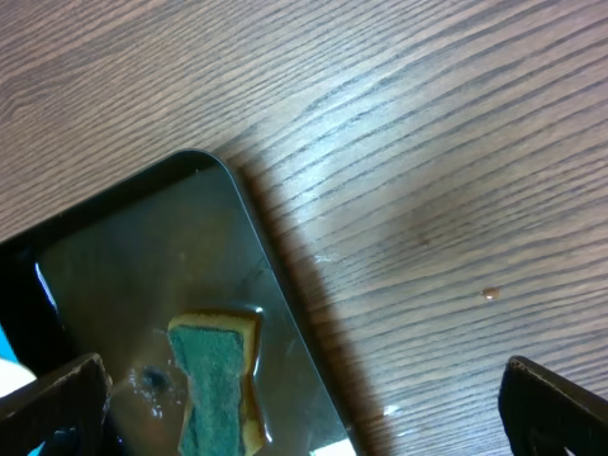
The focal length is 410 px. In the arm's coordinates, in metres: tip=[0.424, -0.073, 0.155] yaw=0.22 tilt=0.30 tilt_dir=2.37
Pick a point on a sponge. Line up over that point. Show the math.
Sponge: at (213, 337)
Spot straight below the gripper: (348, 238)
Error right in the image ≈ -0.079 m
Error up in the image ≈ -0.059 m
Image right, in the arm's axes = (cos(yaw), sin(yaw)) = (cos(0.22), sin(0.22)) = (0.976, 0.218)
Image up, in the arm's axes = (-sin(yaw), cos(yaw)) = (-0.218, 0.976)
Move = error right · image right + error up · image up = -0.079 · (0.976, 0.218) + (-0.059) · (-0.218, 0.976) = (-0.064, -0.075) m
Target = tip + move = (0.424, -0.073) + (-0.064, -0.075) = (0.360, -0.148) m
Length of the move = √((-0.064)² + (-0.075)²) = 0.099 m
Already lined up (within 0.02 m)? 0.099 ≥ 0.02, so no
